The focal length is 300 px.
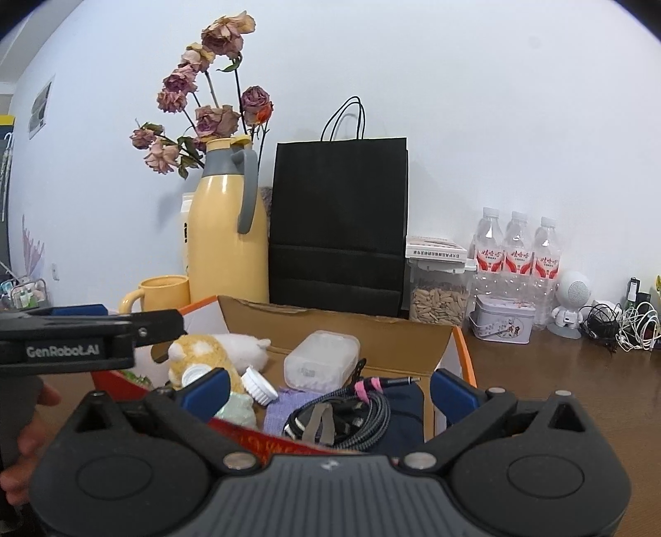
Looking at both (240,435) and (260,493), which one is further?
(240,435)

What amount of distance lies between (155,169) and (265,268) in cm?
30.0

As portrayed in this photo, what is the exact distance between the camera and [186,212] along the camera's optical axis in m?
0.527

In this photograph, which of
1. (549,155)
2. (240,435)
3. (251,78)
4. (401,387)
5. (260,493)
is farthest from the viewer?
(251,78)

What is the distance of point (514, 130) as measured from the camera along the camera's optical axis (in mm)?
475

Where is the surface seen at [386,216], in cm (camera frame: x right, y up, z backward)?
(9.1, 13.6, -49.3)

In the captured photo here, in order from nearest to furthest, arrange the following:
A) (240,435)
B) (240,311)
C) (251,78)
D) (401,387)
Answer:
1. (240,435)
2. (401,387)
3. (240,311)
4. (251,78)

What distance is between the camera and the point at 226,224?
1.417ft

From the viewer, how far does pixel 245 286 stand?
46.7 cm

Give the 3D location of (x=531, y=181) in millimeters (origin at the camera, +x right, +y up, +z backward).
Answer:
(407, 237, -493)

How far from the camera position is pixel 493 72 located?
44.8 cm

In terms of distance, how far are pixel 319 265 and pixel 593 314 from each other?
1.900ft

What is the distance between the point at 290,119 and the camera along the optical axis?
60.7 centimetres

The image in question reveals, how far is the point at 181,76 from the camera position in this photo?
384 mm

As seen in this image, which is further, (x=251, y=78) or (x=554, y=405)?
(x=251, y=78)

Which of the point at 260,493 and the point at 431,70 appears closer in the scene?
the point at 260,493

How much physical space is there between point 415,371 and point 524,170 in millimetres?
471

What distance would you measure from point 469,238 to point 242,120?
19.25 inches

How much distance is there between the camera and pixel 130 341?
0.394 ft

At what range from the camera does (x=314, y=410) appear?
8.67 inches

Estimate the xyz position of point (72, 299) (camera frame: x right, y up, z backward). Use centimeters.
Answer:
(-120.6, -0.5, -105.5)

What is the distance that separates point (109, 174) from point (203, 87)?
0.492 m

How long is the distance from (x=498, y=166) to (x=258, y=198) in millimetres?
464
